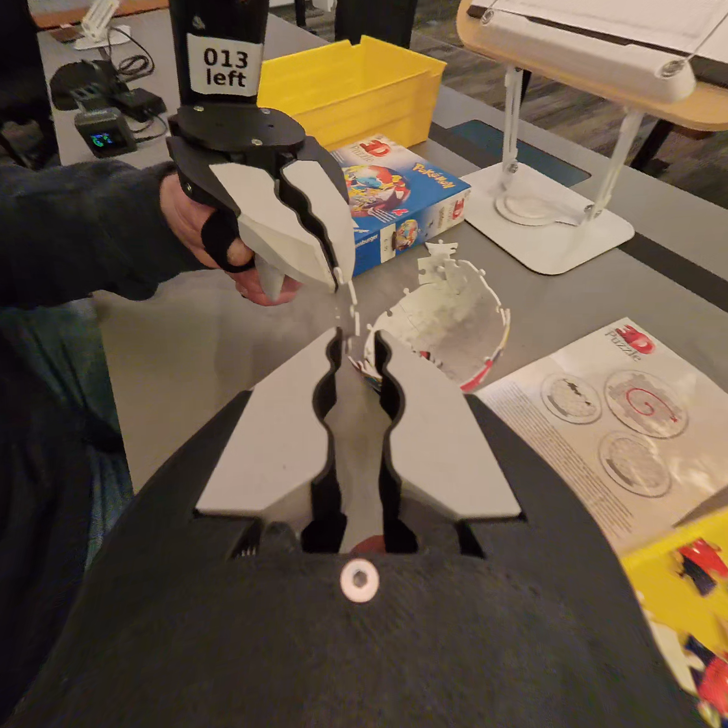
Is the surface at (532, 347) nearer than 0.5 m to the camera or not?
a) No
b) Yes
b
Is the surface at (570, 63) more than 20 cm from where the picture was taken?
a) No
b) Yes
b
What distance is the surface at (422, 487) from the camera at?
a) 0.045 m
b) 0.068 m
b
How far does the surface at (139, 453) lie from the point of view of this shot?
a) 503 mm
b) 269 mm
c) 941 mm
b
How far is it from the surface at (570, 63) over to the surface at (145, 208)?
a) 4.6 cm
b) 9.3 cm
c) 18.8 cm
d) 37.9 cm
d
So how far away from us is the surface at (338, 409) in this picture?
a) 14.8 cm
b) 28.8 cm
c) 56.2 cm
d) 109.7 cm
b
